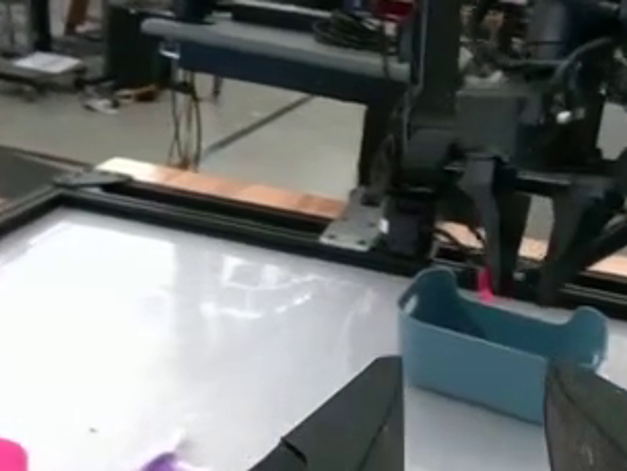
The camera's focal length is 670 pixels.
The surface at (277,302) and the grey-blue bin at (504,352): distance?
222 millimeters
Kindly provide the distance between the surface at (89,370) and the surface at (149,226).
250 millimeters
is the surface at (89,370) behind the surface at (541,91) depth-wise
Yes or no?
Yes
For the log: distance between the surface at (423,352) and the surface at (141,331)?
219 millimeters
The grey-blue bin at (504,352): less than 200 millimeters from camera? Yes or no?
No
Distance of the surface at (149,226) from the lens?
715 millimeters
